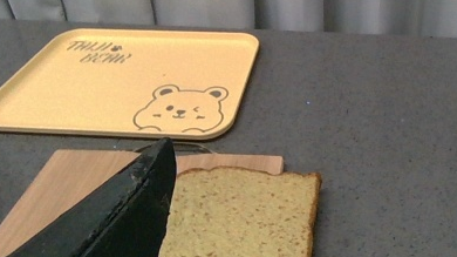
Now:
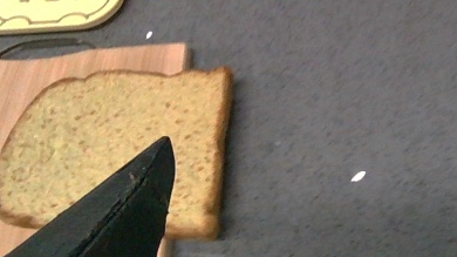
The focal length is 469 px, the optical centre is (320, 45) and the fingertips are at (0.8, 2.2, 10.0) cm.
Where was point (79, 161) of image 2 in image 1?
[203, 227]
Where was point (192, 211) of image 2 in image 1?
out of view
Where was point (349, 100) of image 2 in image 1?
[411, 213]
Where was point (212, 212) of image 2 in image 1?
out of view
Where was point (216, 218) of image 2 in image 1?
out of view
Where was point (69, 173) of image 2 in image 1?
[196, 234]
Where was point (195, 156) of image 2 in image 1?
[293, 234]
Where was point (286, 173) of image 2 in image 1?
out of view
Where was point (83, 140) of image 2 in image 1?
[207, 212]
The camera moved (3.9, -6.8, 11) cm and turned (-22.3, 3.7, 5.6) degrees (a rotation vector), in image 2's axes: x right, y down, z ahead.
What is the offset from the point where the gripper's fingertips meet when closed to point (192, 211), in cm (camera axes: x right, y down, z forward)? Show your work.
Same point in image 1: out of view, so can't triangulate
Depth by eye ≈ 27.5 cm
Right of the camera = (x - centre x) × depth / focal length = (192 - 320) × 27.5 / 469 = -7.5 cm
Down from the camera = (y - centre y) × depth / focal length = (211 - 45) × 27.5 / 469 = 9.7 cm
Offset = (right, down, depth) - fingertips = (-7.5, 9.7, 27.5) - (0.8, 2.2, 10.0) = (-8.3, 7.5, 17.5) cm
Between the fingers? no
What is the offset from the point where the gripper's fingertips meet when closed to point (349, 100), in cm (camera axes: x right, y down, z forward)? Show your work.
Same point in image 1: (411, 213)
Lens distortion: small
Without the rotation = (411, 213) rotated by (22.3, -3.7, -5.6) degrees = (382, 16)
Disparity in y = 16 - 100 = -84 px
Pixels from centre = 16 - 45 = -29 px
Depth = (focal length × move down - pixels from centre × move ahead) / disparity = (469 × (-6.8) - (-29) × 11) / (-84) = (-3189.2 - (-319)) / (-84) = -2870.2 / (-84) = 34.2 cm
Right of the camera = (x - centre x) × depth / focal length = (349 - 320) × 34.2 / 469 = 2.1 cm
Down from the camera = (y - centre y) × depth / focal length = (100 - 45) × 34.2 / 469 = 4.0 cm
Offset = (right, down, depth) - fingertips = (2.1, 4.0, 34.2) - (0.8, 2.2, 10.0) = (1.3, 1.8, 24.2) cm
Between the fingers? no
